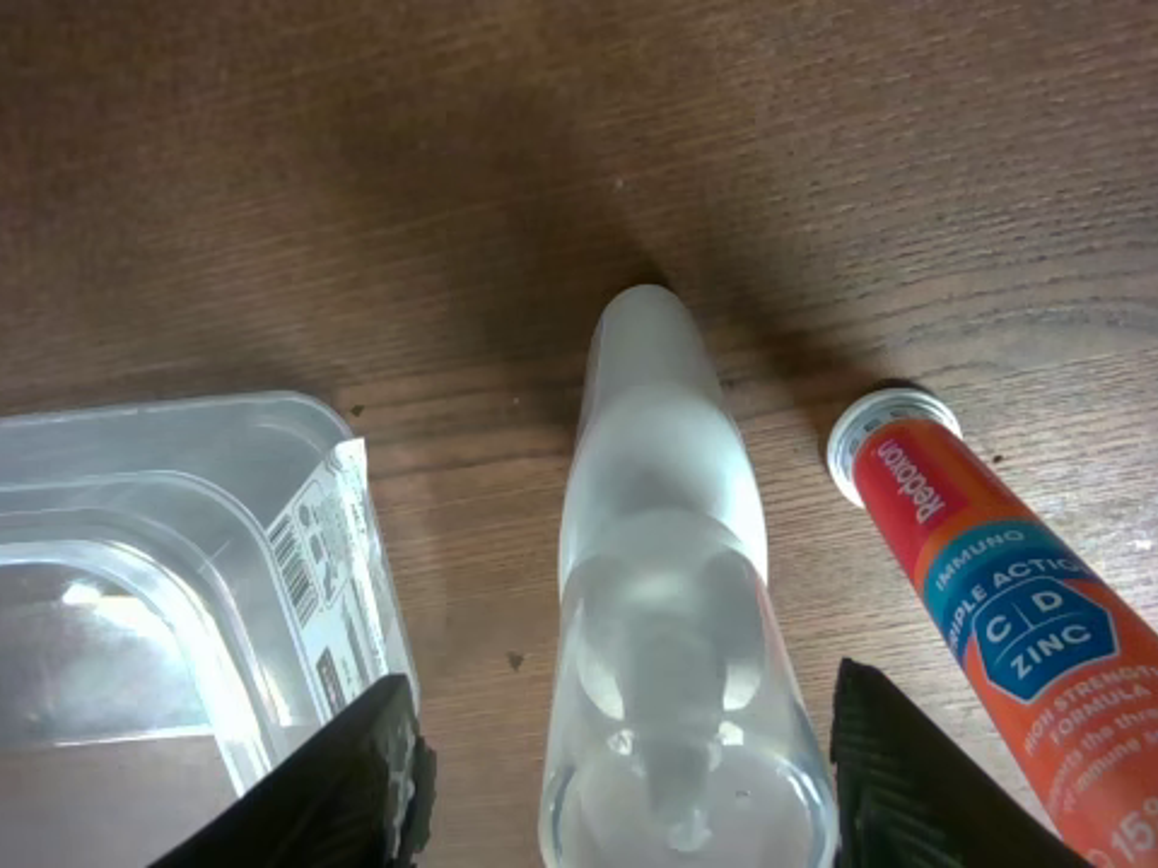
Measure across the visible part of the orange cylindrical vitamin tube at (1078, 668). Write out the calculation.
Real span ~ 2.8 cm
Edge pixels: (1005, 740), (1135, 612)
Apparent span = sqrt((1135 - 1005)**2 + (740 - 612)**2) = 182 px
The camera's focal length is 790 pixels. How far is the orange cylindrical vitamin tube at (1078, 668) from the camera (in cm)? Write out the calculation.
Distance = focal length * real span / apparent span = 790 * 2.8 / 182 = 12.2 cm
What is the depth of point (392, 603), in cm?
22.1
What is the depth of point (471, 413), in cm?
21.2
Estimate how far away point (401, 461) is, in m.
0.218
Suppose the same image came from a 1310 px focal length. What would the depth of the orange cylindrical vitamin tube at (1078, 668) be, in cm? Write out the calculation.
Distance = focal length * real span / apparent span = 1310 * 2.8 / 182 = 20.2 cm
